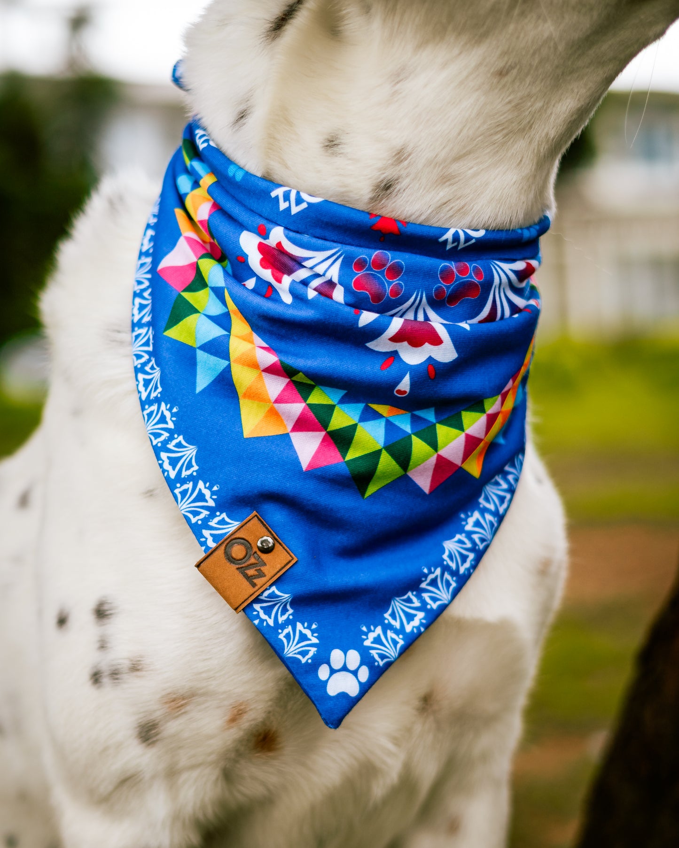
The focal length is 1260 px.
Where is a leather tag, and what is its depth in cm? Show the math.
Pixel: (246, 562)
Edge pixels: (216, 589), (276, 535)
Apparent span = √((276 - 216)² + (589 - 535)²) = 81 px
Real span ≈ 3.7 cm
Depth = focal length · real span / apparent span = 1260 · 3.7 / 81 = 57.6 cm
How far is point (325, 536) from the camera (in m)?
0.602
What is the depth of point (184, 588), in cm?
58.8
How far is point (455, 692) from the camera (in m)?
0.636
